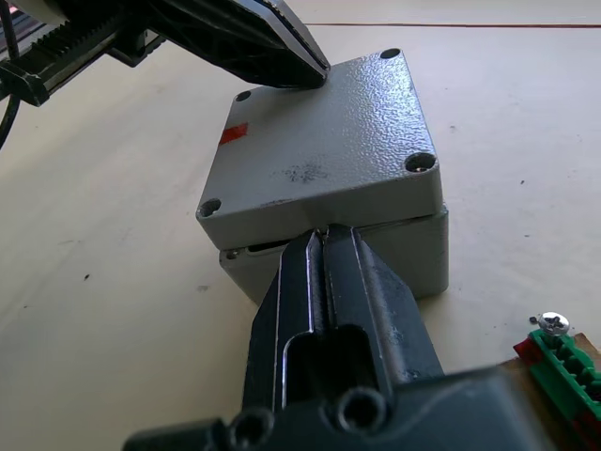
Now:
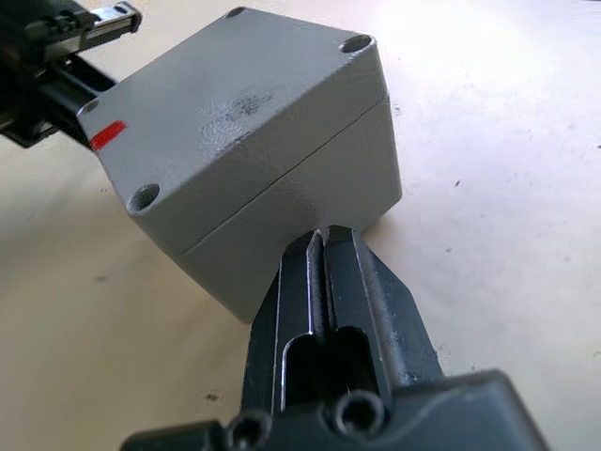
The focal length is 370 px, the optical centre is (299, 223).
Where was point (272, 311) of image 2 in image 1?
on the gripper
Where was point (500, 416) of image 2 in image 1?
on the gripper
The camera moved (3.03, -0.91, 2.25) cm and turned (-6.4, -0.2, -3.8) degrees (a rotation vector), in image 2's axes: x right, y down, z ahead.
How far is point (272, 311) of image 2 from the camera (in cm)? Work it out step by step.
In image 1: it moves with the camera, so can't triangulate
Estimated depth ≈ 7.4 cm
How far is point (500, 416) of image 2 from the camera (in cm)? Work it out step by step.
In image 1: it moves with the camera, so can't triangulate
Estimated depth ≈ 4.4 cm
